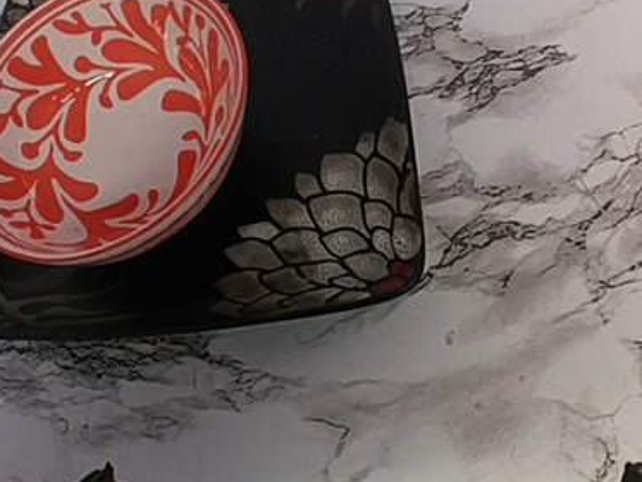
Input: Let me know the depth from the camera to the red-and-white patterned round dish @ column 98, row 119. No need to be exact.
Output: That's 23 cm.
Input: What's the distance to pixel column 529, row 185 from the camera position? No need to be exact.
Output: I'd estimate 23 cm.
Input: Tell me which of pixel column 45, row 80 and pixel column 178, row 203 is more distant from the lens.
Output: That's pixel column 45, row 80.
